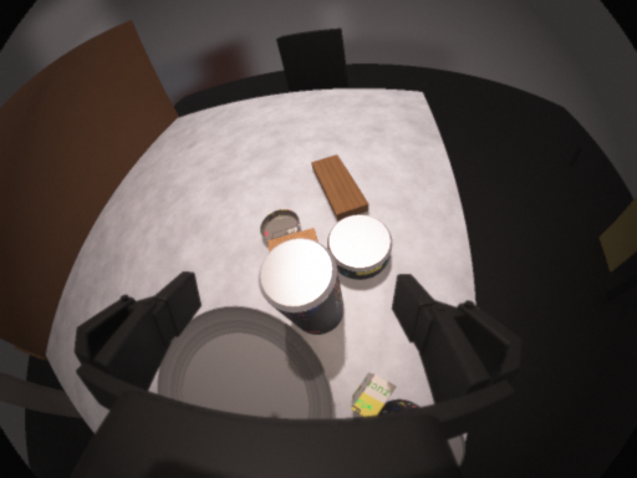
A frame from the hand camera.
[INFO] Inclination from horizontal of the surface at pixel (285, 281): 0 deg
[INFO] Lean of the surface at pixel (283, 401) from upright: 90 deg
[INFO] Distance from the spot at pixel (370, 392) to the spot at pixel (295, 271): 11 centimeters
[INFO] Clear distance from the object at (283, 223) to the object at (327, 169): 5 centimeters
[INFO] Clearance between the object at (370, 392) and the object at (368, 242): 12 centimeters
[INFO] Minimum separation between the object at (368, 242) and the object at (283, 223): 5 centimeters
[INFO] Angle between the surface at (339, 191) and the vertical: 90 deg
